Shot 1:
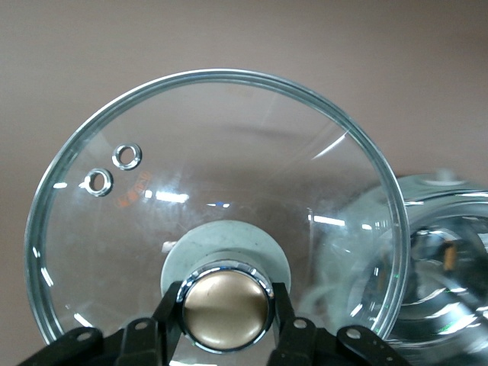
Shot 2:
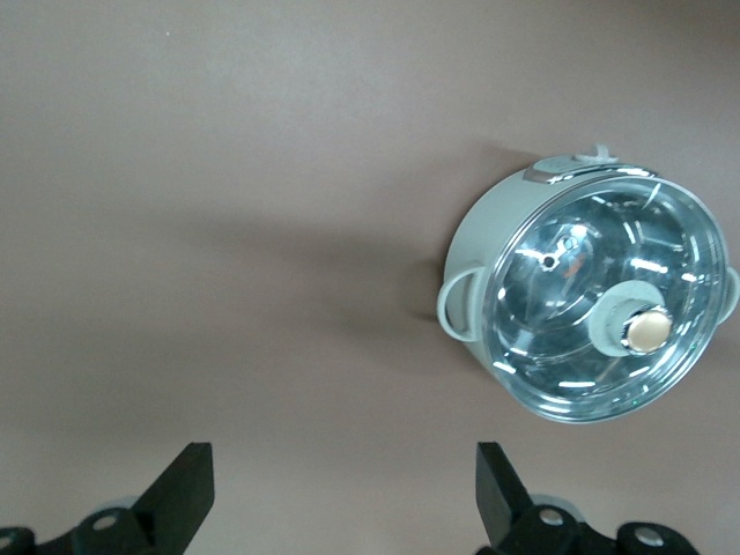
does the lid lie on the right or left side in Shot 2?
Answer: Right
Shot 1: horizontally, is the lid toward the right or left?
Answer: Left
